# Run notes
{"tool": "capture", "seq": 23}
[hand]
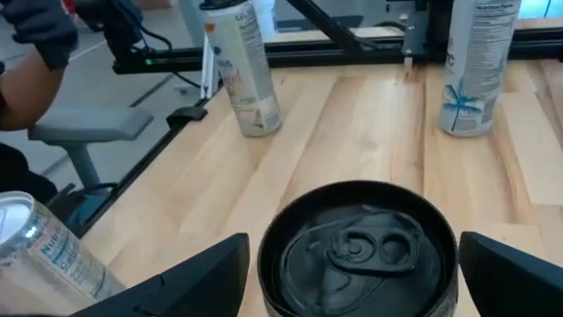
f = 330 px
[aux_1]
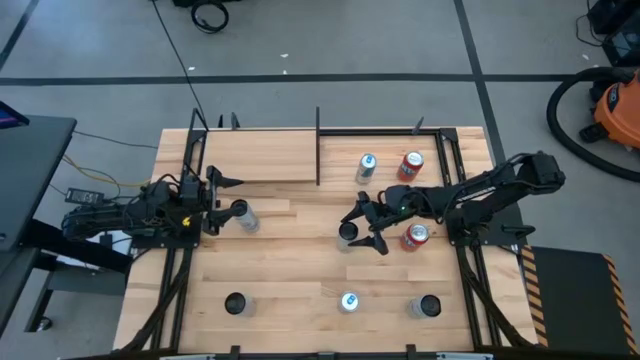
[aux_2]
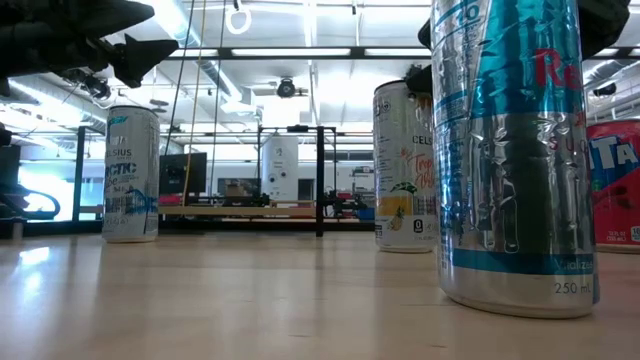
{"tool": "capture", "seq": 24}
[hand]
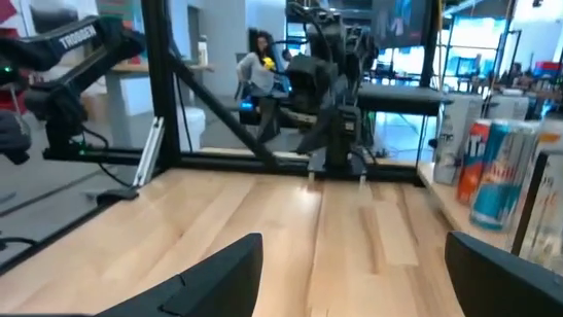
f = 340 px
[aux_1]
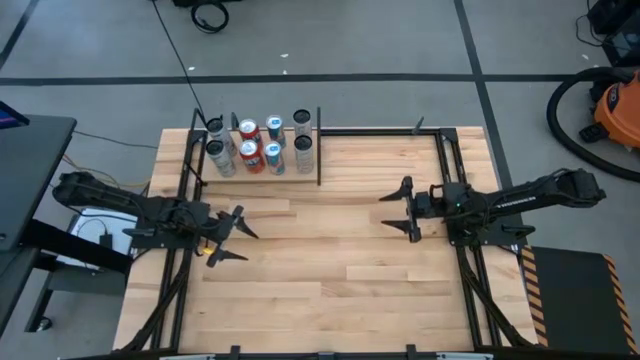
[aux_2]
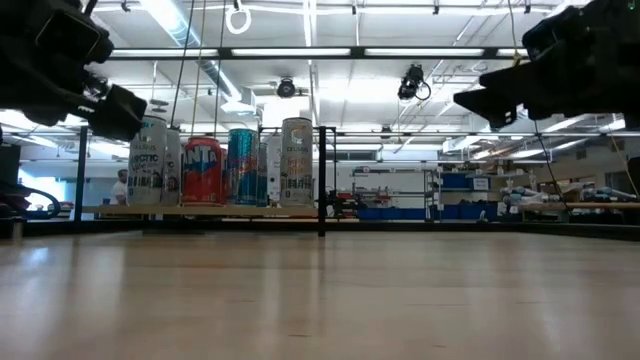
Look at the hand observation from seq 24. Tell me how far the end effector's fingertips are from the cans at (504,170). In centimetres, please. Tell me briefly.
approx 35.2 centimetres
